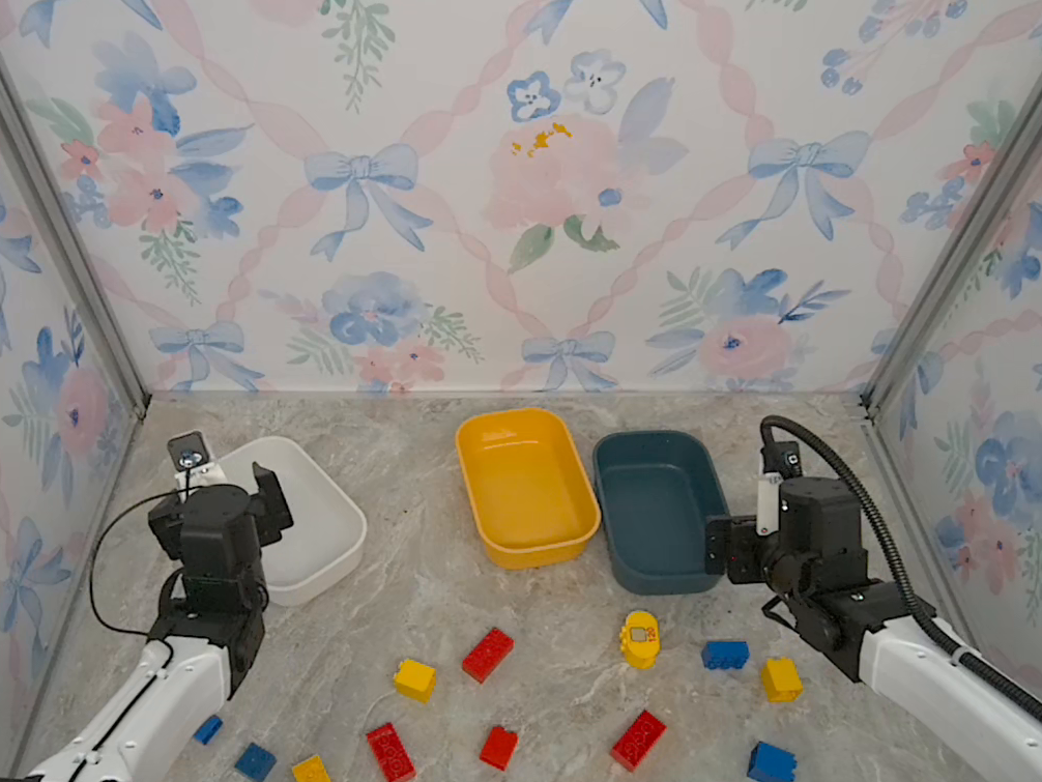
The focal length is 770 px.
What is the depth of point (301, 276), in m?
1.099
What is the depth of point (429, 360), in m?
1.221
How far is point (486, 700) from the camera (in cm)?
92.1
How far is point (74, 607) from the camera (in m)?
1.051
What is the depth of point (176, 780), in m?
0.862
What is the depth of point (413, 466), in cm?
114.9
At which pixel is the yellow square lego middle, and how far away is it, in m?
(413, 679), 0.909 m
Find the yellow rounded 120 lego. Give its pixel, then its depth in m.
(641, 629), 0.945 m
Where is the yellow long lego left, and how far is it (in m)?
(312, 772), 0.848 m
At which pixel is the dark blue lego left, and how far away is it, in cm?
(256, 762), 85.8 cm
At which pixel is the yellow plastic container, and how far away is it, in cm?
(526, 482), 116.7 cm
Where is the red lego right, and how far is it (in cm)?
(645, 727), 88.0 cm
